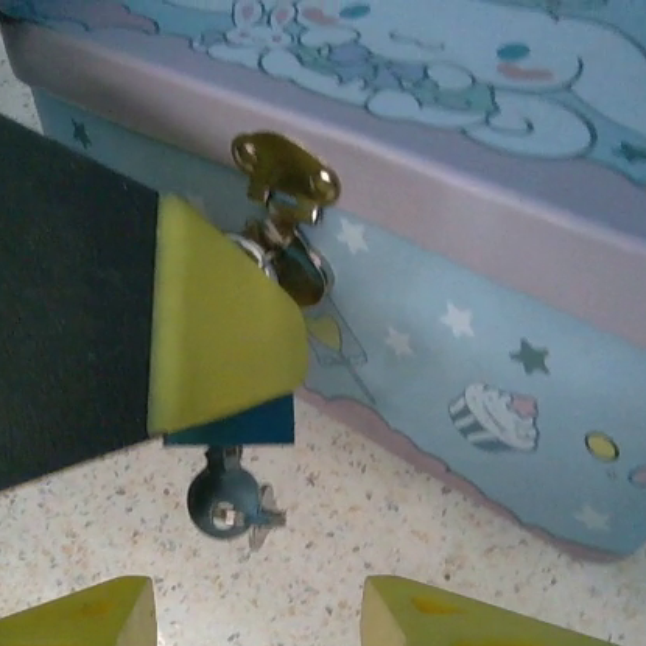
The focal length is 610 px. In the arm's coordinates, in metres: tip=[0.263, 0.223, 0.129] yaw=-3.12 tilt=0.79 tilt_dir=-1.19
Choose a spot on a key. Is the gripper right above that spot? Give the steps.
Key: pixel (228, 502)
Going straight down, the gripper lands at: (377, 573)
Offset right in the picture: about -0.010 m
Offset up in the picture: about 0.016 m
Picture right, in the arm's axes = (cos(yaw), sin(yaw)) = (cos(-3.12), sin(-3.12)) = (-1.000, -0.022)
Picture up, in the arm's axes = (-sin(yaw), cos(yaw)) = (0.022, -1.000)
Move = offset right * picture right + offset up * picture up = -0.010 * (-1.000, -0.022) + 0.016 * (0.022, -1.000) = (0.010, -0.016) m
Target = tip + move = (0.263, 0.223) + (0.010, -0.016) = (0.273, 0.207) m
Distance to move = sqrt(0.010^2 + (-0.016)^2) = 0.019 m
Lined up (within 0.02 m)? 0.019 < 0.02, so yes
